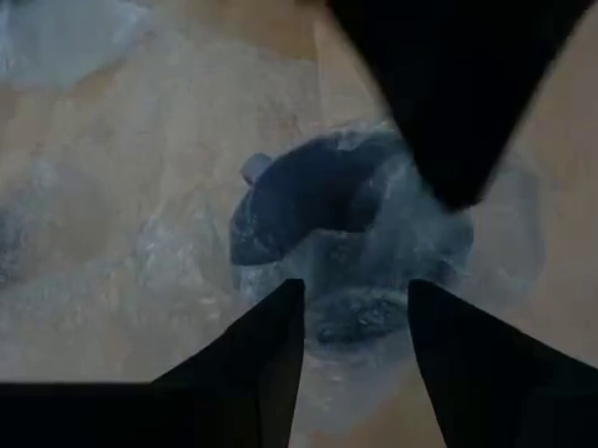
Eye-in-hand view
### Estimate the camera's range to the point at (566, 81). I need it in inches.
10.3 inches, roughly.

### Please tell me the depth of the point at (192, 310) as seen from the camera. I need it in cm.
It's about 25.6 centimeters away.

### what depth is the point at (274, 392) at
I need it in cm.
The depth is 6.8 centimeters.

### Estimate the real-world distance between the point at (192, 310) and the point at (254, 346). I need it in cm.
Best guess: 20.1 centimeters.

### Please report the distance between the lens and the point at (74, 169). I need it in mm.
Approximately 347 millimeters.

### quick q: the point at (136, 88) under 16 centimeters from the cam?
No

